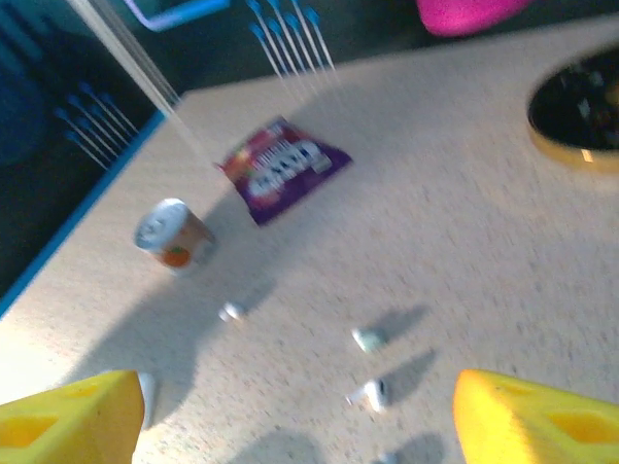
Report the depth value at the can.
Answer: 45.6 cm
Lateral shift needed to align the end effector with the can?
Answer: Left: 14.0 cm
